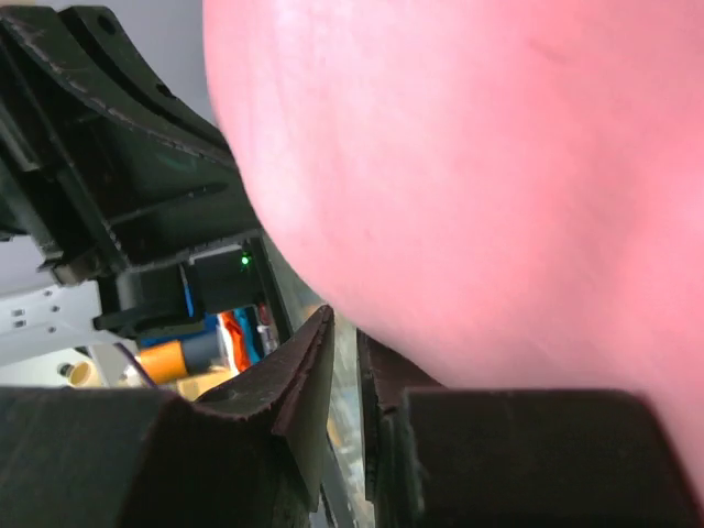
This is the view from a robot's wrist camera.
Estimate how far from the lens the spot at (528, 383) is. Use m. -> 0.071
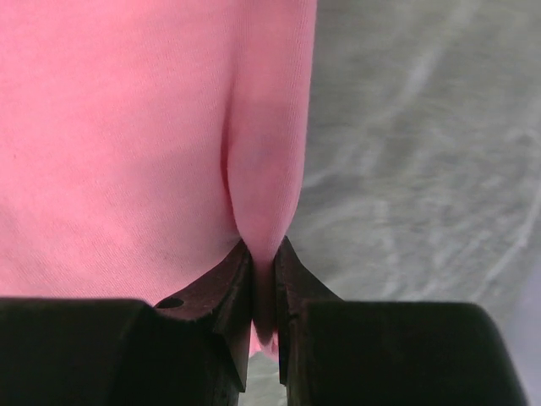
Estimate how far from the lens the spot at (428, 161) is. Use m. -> 0.177
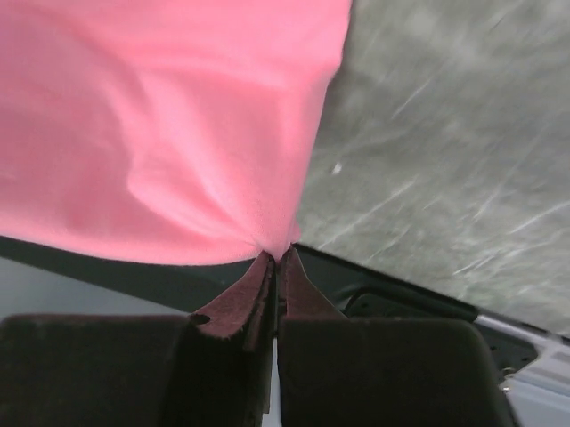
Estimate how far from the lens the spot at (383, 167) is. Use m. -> 0.246
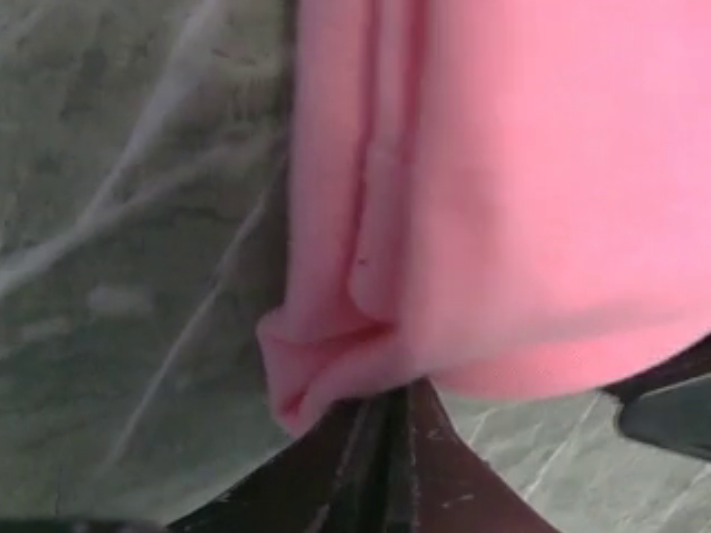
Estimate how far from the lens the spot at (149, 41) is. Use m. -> 0.103
